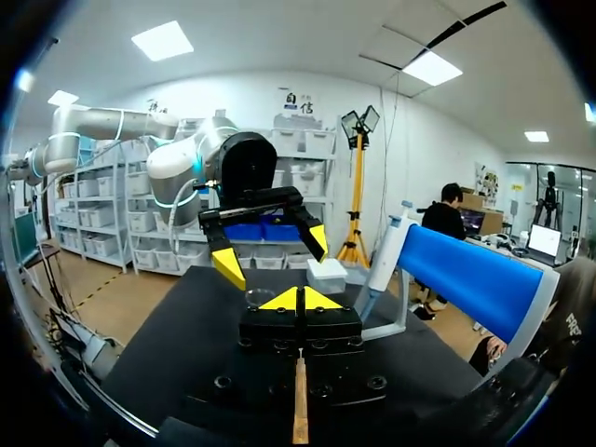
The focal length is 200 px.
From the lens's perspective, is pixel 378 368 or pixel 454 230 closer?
pixel 378 368

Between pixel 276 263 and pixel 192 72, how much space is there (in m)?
2.708

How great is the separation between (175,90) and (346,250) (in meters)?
3.024

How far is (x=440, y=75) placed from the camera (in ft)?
4.824

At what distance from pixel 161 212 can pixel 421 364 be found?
1.993 ft

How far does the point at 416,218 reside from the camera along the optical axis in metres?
2.026

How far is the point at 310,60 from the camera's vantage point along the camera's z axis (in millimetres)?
1828

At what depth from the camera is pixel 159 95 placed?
1.841 metres

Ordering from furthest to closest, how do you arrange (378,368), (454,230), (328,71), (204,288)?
(328,71)
(454,230)
(204,288)
(378,368)

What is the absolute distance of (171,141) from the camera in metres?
0.550

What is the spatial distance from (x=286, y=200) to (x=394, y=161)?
2.676 m

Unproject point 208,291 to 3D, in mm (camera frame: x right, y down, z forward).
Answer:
(-280, 222, 511)

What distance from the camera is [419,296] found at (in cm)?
163.2

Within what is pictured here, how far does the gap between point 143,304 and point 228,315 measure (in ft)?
5.354

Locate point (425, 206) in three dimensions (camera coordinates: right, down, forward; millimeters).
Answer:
(1921, -177, 2639)

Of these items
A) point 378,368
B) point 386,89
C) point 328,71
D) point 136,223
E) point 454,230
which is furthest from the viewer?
point 386,89

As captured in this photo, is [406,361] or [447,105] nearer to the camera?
[406,361]

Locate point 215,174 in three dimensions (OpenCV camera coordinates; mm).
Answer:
(-128, -64, 267)

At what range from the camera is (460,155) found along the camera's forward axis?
2605 millimetres

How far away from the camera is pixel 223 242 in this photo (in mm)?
176

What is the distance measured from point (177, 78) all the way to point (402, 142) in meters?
3.390

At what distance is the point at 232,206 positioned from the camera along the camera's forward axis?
22.5 centimetres

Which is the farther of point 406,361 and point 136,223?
point 136,223
